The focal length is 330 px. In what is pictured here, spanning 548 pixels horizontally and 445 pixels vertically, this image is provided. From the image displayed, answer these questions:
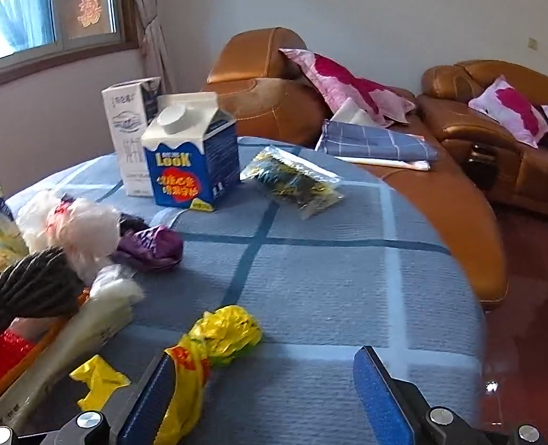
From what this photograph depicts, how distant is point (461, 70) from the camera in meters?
1.847

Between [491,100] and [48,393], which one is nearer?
[48,393]

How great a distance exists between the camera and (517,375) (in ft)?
2.367

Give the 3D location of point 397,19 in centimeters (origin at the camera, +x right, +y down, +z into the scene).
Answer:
(91.1, -153.3, 196.3)

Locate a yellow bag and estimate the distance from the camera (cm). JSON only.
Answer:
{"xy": [212, 348], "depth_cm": 15.1}

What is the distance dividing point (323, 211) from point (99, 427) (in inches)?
10.20

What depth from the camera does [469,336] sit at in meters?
0.162

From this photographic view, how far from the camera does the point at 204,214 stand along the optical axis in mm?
310

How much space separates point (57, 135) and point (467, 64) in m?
2.670

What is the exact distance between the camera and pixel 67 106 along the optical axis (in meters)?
1.542

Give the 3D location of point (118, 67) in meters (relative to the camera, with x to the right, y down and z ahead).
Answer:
(-1.048, -1.127, 1.921)

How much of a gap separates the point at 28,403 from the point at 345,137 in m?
1.097

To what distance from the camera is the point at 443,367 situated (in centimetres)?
14.6

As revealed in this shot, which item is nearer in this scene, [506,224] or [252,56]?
[252,56]

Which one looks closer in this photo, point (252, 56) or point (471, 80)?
point (252, 56)

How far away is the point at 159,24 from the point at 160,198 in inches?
99.04

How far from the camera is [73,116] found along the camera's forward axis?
1604 mm

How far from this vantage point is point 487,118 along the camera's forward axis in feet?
4.990
